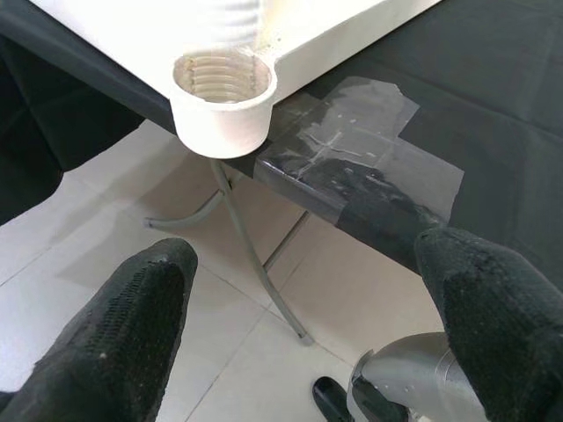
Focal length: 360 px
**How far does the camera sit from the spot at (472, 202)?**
236 millimetres

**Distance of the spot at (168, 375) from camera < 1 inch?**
no

